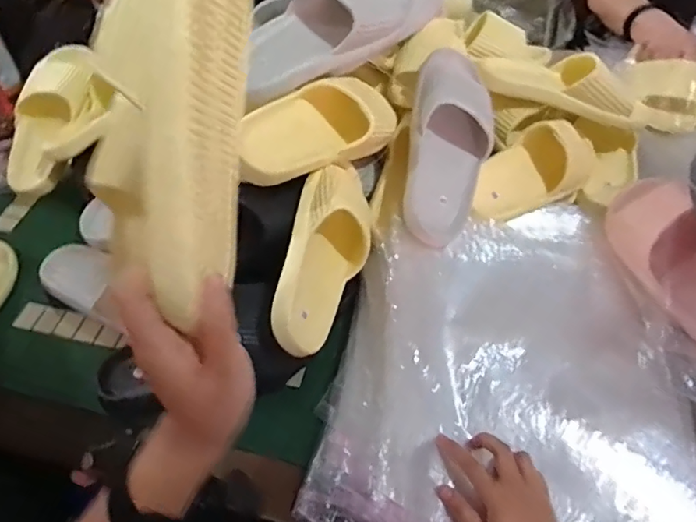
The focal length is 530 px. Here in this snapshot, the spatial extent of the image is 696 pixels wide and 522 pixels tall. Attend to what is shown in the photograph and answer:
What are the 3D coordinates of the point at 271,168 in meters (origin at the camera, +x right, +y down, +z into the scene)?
(-0.082, -0.099, 0.567)

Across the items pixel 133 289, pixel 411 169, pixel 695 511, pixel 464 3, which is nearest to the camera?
pixel 133 289

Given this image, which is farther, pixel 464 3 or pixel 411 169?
pixel 464 3

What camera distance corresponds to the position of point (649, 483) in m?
0.502

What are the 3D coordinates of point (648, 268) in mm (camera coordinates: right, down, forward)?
(316, 8, 579)

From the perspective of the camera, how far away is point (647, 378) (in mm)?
551

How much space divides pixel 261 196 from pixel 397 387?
25.3 cm

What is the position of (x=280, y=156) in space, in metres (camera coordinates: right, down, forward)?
(-0.074, -0.114, 0.578)

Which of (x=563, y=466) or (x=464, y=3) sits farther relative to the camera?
(x=464, y=3)

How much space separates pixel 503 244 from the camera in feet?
2.185

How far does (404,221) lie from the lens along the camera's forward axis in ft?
2.031

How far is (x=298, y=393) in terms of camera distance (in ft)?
2.015

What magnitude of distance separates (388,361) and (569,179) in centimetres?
38.2

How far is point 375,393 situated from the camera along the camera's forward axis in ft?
1.820

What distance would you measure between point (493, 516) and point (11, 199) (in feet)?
2.701

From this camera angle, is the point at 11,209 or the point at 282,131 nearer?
the point at 282,131

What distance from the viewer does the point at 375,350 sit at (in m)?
0.578

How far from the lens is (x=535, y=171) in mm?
715

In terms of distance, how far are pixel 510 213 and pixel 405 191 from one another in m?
0.166

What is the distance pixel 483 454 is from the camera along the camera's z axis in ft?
1.772

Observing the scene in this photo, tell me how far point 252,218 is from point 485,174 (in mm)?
315

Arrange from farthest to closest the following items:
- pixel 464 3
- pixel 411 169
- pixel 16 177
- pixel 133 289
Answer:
1. pixel 464 3
2. pixel 16 177
3. pixel 411 169
4. pixel 133 289

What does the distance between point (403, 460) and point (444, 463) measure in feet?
0.142
